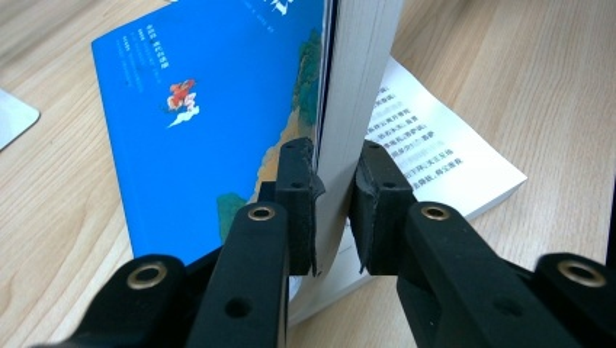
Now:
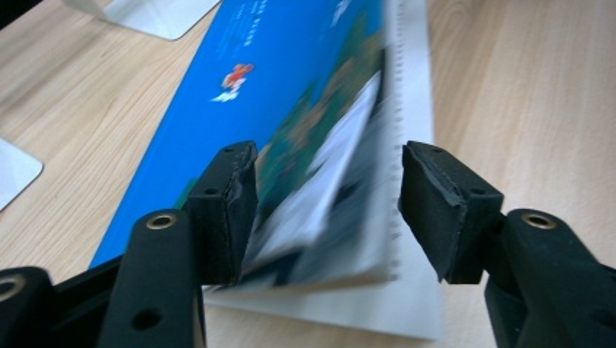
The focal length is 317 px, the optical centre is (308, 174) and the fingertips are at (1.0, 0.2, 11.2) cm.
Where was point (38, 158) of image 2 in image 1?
[35, 107]
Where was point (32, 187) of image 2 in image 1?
[29, 133]
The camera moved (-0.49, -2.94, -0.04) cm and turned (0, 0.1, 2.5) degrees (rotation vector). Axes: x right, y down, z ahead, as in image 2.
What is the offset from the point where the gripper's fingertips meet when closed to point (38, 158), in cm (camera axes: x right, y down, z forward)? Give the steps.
Match in image 1: (35, 107)
Lens distortion: small
Without the rotation = (35, 107) rotated by (0, -0.1, -2.5) degrees = (31, 119)
Disparity in y = 119 - 158 = -39 px
Pixels from centre = 119 - 174 = -55 px
Depth = (focal length · move down - pixels from centre · move ahead) / disparity = (317 · (-2.94) - (-55) · (-0.04)) / (-39) = (-931.98 - 2.2) / (-39) = -934.18 / (-39) = 24.0 cm
Right of the camera ≈ -20.7 cm
Down from the camera ≈ -1.2 cm
From the fingertips = (right, down, depth) - fingertips = (-20.7, -1.2, 24.0) - (1.0, 0.2, 11.2) = (-21.7, -1.4, 12.8) cm
Would closing now pinch that exact spot? no
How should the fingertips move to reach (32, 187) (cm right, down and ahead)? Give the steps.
Match in image 1: (29, 133)
Lens distortion: small
Without the rotation = (29, 133) rotated by (0, -0.1, -2.5) degrees = (26, 145)
Disparity in y = 145 - 187 = -42 px
Pixels from centre = 145 - 174 = -29 px
Depth = (focal length · move down - pixels from centre · move ahead) / disparity = (317 · (-2.94) - (-29) · (-0.04)) / (-42) = (-931.98 - 1.16) / (-42) = -933.14 / (-42) = 22.2 cm
Right of the camera ≈ -19.6 cm
Down from the camera ≈ 1.0 cm
From the fingertips = (right, down, depth) - fingertips = (-19.6, 1.0, 22.2) - (1.0, 0.2, 11.2) = (-20.6, 0.8, 11.0) cm
Would closing now pinch that exact spot? no
